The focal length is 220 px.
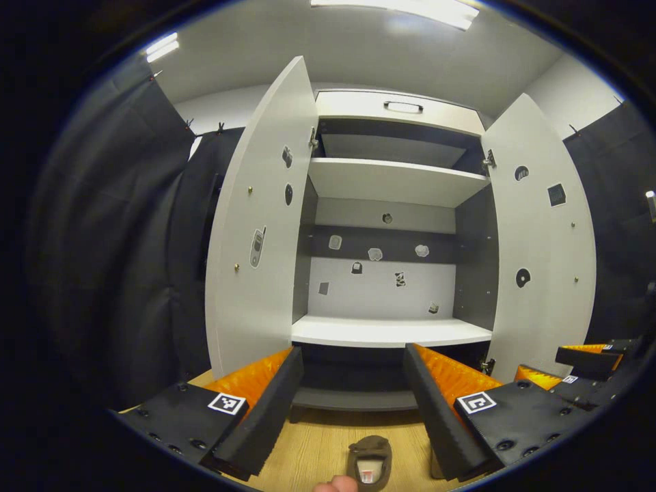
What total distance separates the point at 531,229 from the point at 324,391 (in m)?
0.706

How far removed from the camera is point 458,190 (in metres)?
0.599

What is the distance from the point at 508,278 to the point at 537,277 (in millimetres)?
105

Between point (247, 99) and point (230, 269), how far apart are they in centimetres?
179.7

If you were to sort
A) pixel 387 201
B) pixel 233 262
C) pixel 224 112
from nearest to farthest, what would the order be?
pixel 233 262
pixel 387 201
pixel 224 112

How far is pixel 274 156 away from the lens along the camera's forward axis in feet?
1.095

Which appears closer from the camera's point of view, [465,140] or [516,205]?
[516,205]

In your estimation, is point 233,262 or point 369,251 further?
point 369,251

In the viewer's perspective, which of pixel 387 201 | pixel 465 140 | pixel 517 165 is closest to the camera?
pixel 517 165

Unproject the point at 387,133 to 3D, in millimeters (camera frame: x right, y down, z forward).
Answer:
(191, -435, 632)

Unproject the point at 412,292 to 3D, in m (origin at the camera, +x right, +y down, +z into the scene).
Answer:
(0.310, 0.198, 0.750)

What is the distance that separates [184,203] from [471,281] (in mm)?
1404

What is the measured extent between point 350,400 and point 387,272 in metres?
0.511

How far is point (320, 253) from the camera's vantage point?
2.635 feet

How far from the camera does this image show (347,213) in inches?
31.64

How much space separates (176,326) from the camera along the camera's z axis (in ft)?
2.899

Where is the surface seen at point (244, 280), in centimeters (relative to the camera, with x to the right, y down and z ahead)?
(-11.2, 5.1, 27.3)

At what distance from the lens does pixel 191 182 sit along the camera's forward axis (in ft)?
3.504

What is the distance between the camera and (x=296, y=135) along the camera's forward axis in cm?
42.5

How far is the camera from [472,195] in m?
0.596

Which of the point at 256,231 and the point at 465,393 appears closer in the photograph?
the point at 465,393

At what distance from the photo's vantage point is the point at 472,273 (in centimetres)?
57.5

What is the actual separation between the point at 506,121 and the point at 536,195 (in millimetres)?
264
